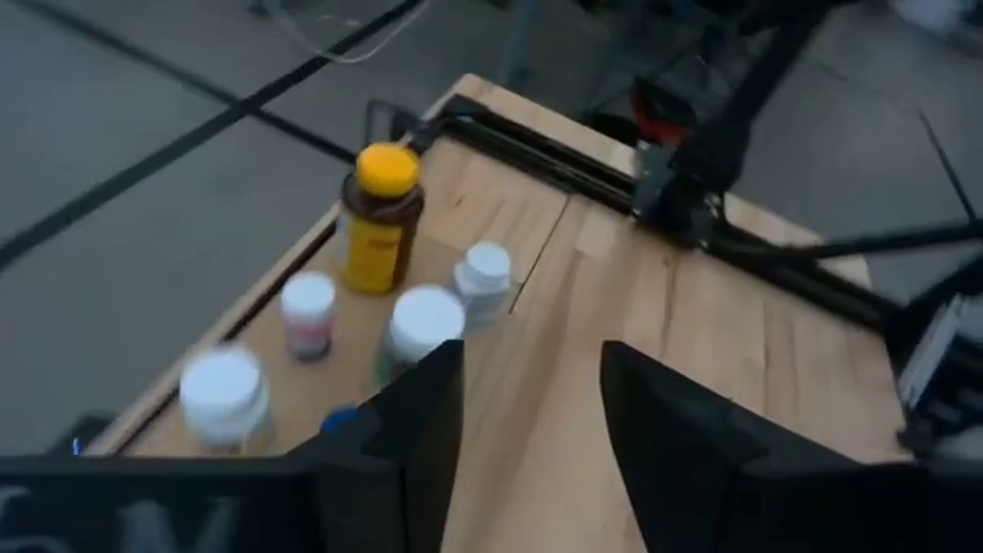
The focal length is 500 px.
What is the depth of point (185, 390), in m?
0.292
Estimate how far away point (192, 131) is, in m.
1.736
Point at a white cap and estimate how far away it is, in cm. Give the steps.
Pixel: (427, 312)
Edges: (392, 337), (457, 300)
Apparent size = √((457 − 392)² + (337 − 300)²) = 75 px
Actual size ≈ 5.3 cm
Depth = focal length × actual size / apparent size = 500 × 5.3 / 75 = 35.3 cm
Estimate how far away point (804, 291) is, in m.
0.739
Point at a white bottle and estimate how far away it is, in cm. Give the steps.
Pixel: (223, 394)
Edges: (180, 403), (267, 397)
Apparent size = √((267 − 180)² + (403 − 397)²) = 87 px
Actual size ≈ 5.1 cm
Depth = focal length × actual size / apparent size = 500 × 5.1 / 87 = 29.3 cm
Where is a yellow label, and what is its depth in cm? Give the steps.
Pixel: (374, 238)
Edges: (345, 251), (394, 261)
Apparent size = √((394 − 345)² + (261 − 251)²) = 50 px
Actual size ≈ 4.4 cm
Depth = focal length × actual size / apparent size = 500 × 4.4 / 50 = 44.0 cm
